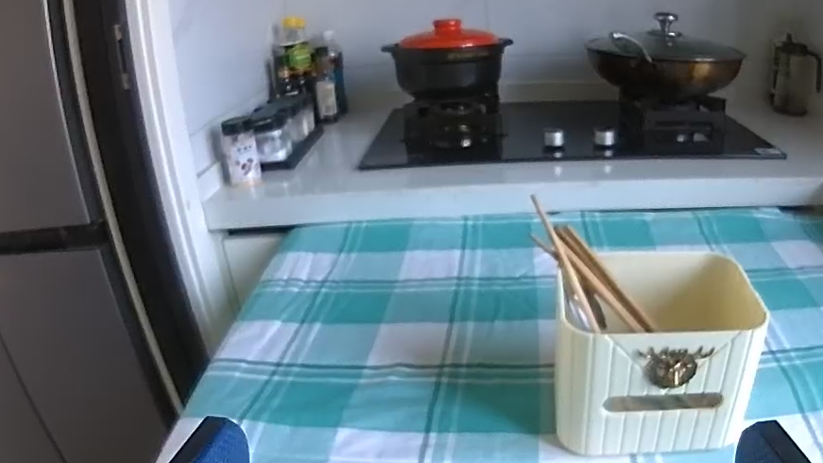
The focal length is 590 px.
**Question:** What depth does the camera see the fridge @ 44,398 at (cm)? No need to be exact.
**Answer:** Looking through the camera, the fridge @ 44,398 is about 100 cm away.

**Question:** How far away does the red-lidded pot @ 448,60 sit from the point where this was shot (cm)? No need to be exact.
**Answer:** The depth of the red-lidded pot @ 448,60 is 101 cm.

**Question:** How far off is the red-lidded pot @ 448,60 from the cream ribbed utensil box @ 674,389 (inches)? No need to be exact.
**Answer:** The actual distance between the cream ribbed utensil box @ 674,389 and the red-lidded pot @ 448,60 is close to 31 in.

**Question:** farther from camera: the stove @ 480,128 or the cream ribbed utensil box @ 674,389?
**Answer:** Of the stove @ 480,128 and the cream ribbed utensil box @ 674,389, the more remote from the camera is the stove.

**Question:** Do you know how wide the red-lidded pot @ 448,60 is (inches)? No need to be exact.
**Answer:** The red-lidded pot @ 448,60 is approximately 8 in in width.

